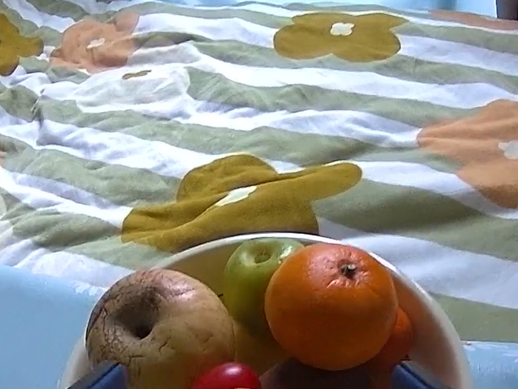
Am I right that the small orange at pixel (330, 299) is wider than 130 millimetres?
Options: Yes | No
No
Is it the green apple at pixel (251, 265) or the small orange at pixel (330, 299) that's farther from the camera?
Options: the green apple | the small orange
the green apple
